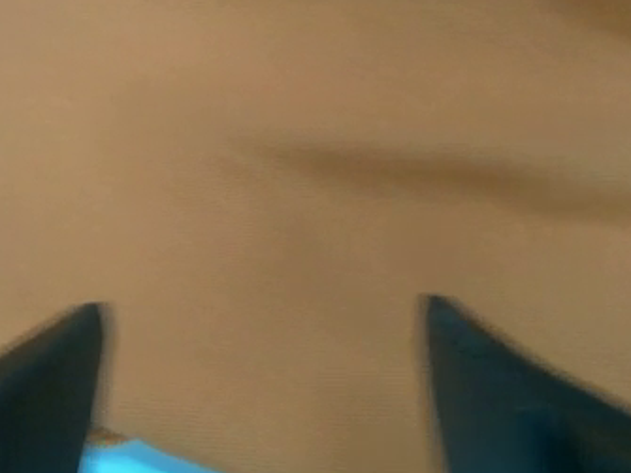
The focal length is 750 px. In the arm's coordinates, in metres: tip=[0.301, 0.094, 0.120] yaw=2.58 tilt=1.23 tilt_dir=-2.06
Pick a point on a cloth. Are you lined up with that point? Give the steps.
Cloth: pixel (306, 102)
Spot straight below the gripper: (339, 382)
Error right in the image ≈ -0.008 m
Error up in the image ≈ 0.099 m
Image right, in the arm's axes = (cos(yaw), sin(yaw)) = (cos(2.58), sin(2.58)) = (-0.846, 0.533)
Image up, in the arm's axes = (-sin(yaw), cos(yaw)) = (-0.533, -0.846)
Move = error right * image right + error up * image up = -0.008 * (-0.846, 0.533) + 0.099 * (-0.533, -0.846) = (-0.046, -0.088) m
Goal = tip + move = (0.301, 0.094) + (-0.046, -0.088) = (0.255, 0.006) m
Length of the move = sqrt((-0.046)^2 + (-0.088)^2) = 0.099 m
Lined up (within 0.02 m)? 0.099 >= 0.02, so no
